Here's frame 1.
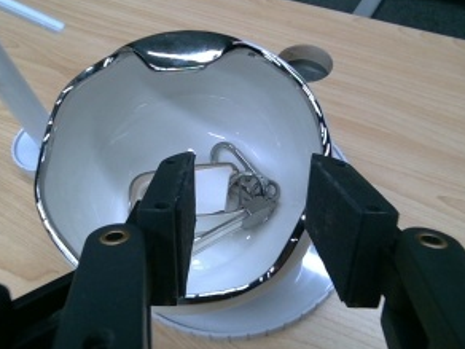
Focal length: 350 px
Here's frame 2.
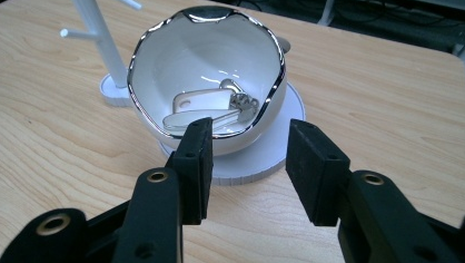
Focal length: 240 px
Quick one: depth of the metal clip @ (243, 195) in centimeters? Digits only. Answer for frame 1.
19.8
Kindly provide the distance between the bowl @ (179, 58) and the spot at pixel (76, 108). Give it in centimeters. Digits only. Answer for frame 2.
15.5
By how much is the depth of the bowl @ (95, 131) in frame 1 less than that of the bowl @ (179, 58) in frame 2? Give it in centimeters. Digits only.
6.5
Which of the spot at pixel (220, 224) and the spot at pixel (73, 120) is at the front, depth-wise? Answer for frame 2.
spot at pixel (220, 224)
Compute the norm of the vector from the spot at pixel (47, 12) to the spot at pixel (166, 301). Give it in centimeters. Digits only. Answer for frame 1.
41.3
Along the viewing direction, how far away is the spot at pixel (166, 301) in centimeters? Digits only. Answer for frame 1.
7.7
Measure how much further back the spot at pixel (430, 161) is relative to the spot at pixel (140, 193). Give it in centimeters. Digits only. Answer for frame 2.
18.0
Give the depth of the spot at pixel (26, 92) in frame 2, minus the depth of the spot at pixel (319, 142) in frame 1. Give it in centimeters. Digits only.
17.3
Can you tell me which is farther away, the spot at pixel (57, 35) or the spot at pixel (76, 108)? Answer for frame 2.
spot at pixel (57, 35)
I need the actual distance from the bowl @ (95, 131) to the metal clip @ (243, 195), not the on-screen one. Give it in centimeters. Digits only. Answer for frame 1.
8.9
